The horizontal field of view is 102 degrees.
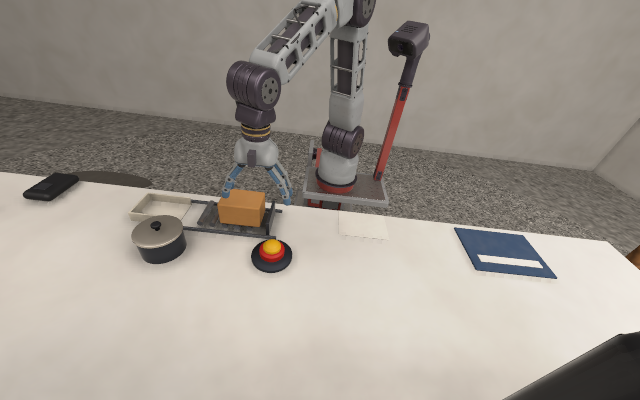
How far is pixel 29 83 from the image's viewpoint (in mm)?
3037

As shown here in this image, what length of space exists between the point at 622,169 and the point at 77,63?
646.0cm

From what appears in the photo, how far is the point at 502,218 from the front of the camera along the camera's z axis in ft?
7.784

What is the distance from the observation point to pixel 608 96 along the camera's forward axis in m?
2.882

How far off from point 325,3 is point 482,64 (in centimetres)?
298.5

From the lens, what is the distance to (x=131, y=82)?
2986 millimetres

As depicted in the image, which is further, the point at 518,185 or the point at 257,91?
the point at 518,185

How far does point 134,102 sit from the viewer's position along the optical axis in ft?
10.259

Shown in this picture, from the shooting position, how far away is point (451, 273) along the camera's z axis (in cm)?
82.6

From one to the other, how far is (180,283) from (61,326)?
0.241 meters

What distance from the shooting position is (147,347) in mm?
564

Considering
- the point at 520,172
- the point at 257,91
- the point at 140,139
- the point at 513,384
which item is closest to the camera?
the point at 257,91

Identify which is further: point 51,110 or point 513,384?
point 51,110

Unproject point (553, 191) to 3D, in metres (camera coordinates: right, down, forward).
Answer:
(2.609, -0.095, 2.889)

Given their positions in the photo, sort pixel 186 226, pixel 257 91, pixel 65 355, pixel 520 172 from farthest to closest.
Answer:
pixel 520 172 > pixel 186 226 > pixel 65 355 > pixel 257 91

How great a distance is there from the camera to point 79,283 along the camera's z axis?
2.158 feet

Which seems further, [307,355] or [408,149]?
[408,149]

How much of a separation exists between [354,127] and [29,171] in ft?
9.116

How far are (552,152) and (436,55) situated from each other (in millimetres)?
2074

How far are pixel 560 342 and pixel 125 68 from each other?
13.222 feet

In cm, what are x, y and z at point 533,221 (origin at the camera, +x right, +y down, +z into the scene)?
(197.6, 19.9, 239.3)

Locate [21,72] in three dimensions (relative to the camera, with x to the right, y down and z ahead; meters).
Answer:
(-3.423, -1.462, 2.965)

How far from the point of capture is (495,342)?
2.179 feet
